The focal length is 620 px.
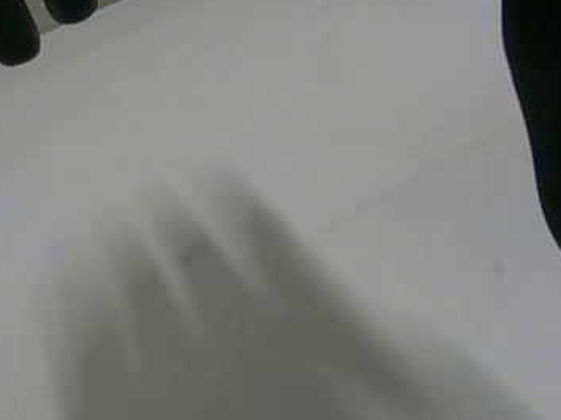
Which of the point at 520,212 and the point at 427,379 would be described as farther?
the point at 520,212

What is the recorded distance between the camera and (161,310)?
0.22 metres

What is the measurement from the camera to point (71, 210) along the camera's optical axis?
0.29 meters

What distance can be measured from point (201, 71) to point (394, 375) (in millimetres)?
281

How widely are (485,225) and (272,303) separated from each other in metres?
0.07

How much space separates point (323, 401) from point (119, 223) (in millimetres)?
142

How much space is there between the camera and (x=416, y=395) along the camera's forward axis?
0.16 m

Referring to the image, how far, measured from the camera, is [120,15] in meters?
0.62

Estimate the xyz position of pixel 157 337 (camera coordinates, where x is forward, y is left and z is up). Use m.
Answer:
(0.206, 0.041, -0.042)

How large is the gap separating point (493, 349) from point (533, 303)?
19 mm

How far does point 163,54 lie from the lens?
458 millimetres

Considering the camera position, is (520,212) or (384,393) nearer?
(384,393)

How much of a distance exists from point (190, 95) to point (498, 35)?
175 millimetres

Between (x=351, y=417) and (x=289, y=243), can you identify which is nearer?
(x=351, y=417)

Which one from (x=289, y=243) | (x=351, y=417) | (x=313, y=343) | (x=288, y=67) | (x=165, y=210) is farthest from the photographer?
(x=288, y=67)

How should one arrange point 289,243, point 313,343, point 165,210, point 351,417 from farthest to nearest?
point 165,210 → point 289,243 → point 313,343 → point 351,417

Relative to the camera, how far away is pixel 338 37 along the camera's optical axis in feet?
1.25

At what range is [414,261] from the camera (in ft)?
0.66

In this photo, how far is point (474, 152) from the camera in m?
0.24

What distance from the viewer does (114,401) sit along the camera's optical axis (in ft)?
0.61

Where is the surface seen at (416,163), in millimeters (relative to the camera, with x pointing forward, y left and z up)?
(244, -53, 18)

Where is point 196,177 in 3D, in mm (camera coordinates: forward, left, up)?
(286, 39, 15)

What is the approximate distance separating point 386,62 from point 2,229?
0.21 m
